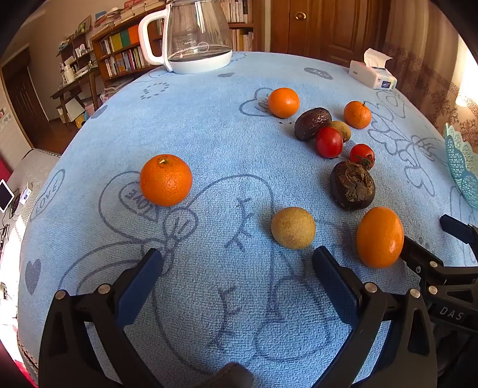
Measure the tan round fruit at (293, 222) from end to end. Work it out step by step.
True size ≈ 2.6 cm
Edge pixels: (293, 206), (293, 249)
Size in pixels = 249 − 206 = 43 px
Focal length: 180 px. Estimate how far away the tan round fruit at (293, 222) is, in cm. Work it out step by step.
Distance = focal length × true size / size in pixels = 180 × 2.6 / 43 = 10.9 cm
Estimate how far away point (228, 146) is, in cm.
16.9
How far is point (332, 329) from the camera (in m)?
0.077
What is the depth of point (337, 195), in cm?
12.6
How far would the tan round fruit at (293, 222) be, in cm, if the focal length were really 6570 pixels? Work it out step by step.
Distance = focal length × true size / size in pixels = 6570 × 2.6 / 43 = 397.3 cm
